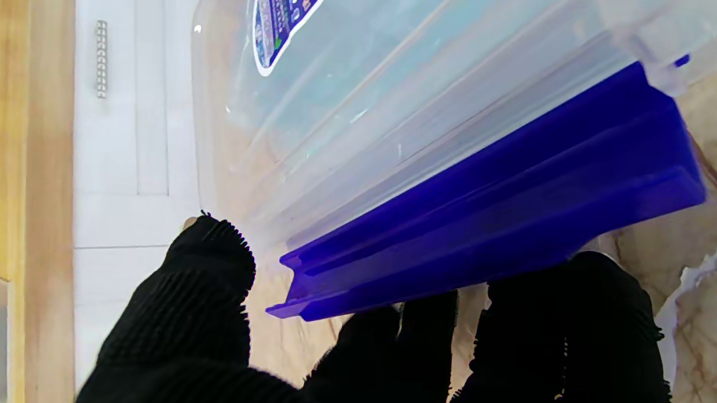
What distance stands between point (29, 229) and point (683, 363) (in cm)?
43.6

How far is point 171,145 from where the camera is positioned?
428 millimetres

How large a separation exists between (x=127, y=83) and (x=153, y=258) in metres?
0.17

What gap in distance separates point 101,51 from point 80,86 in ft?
0.14

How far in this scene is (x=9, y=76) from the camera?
367mm

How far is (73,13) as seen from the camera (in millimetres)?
408

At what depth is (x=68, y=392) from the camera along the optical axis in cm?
34.5

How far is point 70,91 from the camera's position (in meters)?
0.39

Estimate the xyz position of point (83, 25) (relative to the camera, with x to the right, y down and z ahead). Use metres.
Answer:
(-0.258, -0.165, 0.409)

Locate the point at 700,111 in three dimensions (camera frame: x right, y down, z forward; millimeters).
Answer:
(88, -23, 99)

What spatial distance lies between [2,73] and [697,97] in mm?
474

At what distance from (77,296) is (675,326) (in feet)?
1.38

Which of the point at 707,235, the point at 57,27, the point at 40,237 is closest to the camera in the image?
the point at 707,235

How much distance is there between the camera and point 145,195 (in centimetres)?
40.8

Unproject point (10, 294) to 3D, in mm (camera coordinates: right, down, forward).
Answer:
(-272, 74, 334)

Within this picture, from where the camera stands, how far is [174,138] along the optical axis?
431 millimetres

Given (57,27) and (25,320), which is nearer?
(25,320)

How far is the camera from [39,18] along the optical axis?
391 mm

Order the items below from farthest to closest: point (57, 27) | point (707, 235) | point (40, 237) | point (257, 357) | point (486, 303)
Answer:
1. point (57, 27)
2. point (40, 237)
3. point (257, 357)
4. point (486, 303)
5. point (707, 235)

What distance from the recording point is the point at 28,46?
0.38 meters

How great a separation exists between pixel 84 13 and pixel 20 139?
0.14m

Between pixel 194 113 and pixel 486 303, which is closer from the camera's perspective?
pixel 486 303
